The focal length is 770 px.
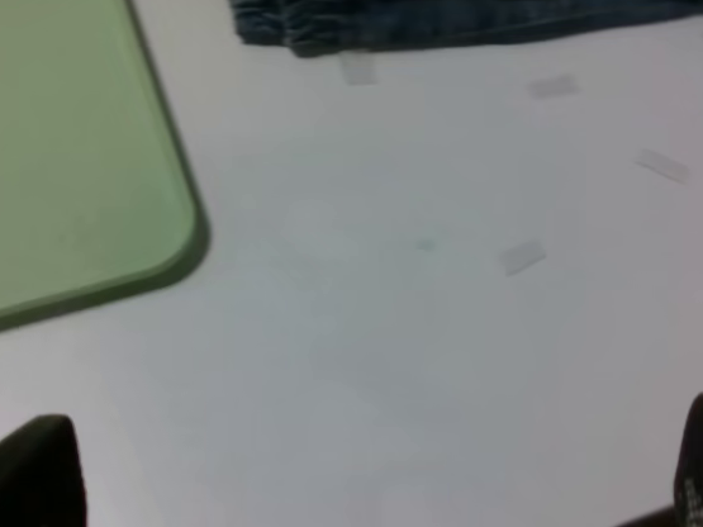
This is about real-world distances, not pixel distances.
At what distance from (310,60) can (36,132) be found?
0.547 feet

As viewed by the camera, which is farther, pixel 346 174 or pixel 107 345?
pixel 346 174

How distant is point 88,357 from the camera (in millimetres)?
371

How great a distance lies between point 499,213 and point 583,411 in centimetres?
11.7

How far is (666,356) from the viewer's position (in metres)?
0.389

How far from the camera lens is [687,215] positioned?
43.4 centimetres

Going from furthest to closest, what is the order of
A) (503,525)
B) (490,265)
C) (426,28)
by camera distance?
(426,28)
(490,265)
(503,525)

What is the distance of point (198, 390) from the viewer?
36.5 cm

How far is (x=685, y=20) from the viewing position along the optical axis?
0.516m

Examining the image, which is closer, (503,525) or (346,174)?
(503,525)

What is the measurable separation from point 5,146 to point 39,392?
14.8 centimetres

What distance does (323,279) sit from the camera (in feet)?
1.311

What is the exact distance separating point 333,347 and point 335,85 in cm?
17.4

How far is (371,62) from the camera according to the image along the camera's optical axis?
481 mm

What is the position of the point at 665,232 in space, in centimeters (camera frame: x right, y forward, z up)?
(17.2, 42.8, 1.7)

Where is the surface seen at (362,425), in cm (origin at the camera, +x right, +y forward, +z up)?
(0.5, 36.1, -7.6)

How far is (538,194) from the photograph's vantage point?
436 mm

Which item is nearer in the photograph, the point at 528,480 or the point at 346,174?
the point at 528,480

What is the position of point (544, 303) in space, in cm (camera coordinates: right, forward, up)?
(9.9, 40.0, -2.1)

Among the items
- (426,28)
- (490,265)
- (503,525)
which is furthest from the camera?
(426,28)

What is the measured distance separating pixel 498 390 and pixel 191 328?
0.502 feet

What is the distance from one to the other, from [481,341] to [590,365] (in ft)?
0.177

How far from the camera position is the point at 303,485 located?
0.345 meters
